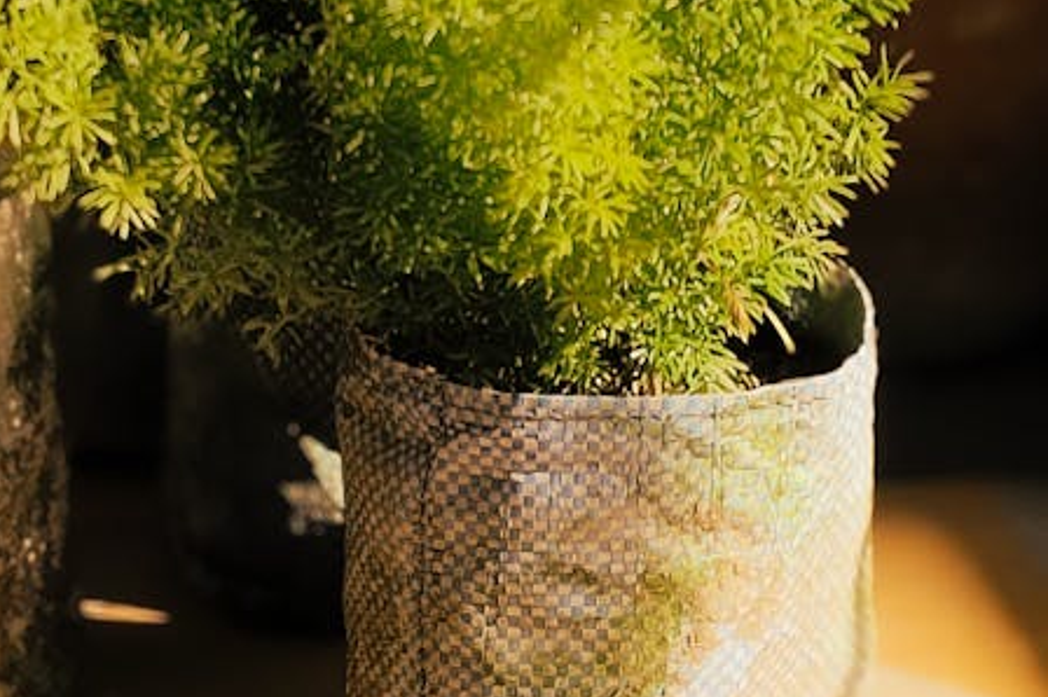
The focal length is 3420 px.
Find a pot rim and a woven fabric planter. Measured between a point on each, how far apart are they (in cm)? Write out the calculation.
Pot rim: at (616, 401), depth ≈ 118.5 cm
Woven fabric planter: at (602, 590), depth ≈ 119.2 cm
Gap across the image ≈ 6.7 cm
Depth gap = 119.2 - 118.5 = 0.7 cm
Distance = sqrt(gap across the image^2 + depth gap^2) = sqrt(6.7^2 + 0.7^2) = 6.7 cm
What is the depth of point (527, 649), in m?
1.197
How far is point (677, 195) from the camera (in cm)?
117.4
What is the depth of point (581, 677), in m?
1.198
